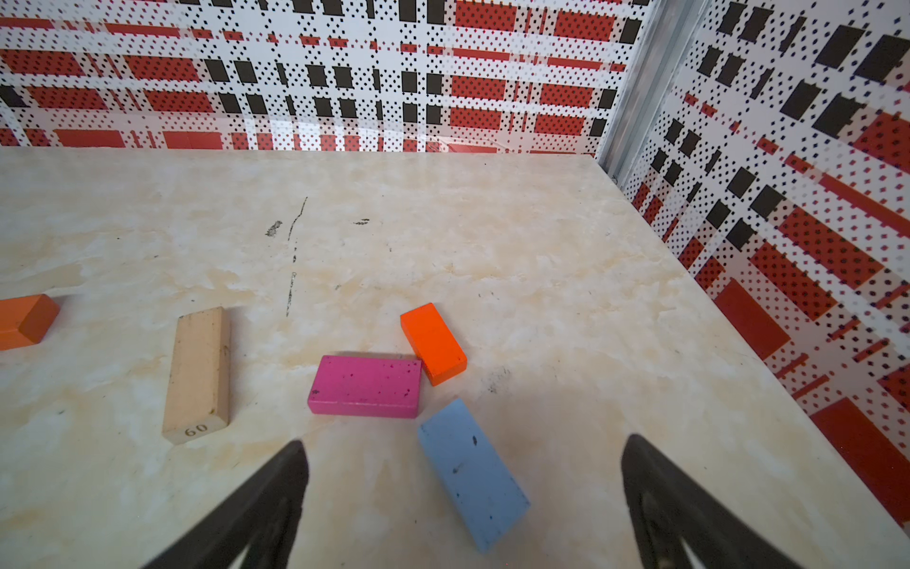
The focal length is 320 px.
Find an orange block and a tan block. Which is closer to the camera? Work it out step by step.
Orange block: pixel (432, 343), depth ≈ 20.9 cm
Tan block: pixel (198, 375), depth ≈ 17.9 cm
Depths: 17.9 < 20.9
Closer to the camera: tan block
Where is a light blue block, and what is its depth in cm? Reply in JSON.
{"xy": [473, 473], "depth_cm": 15.8}
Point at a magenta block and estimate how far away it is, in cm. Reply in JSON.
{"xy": [365, 385], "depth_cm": 18.4}
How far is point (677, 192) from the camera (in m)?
0.38
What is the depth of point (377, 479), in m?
0.17
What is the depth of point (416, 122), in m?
0.43
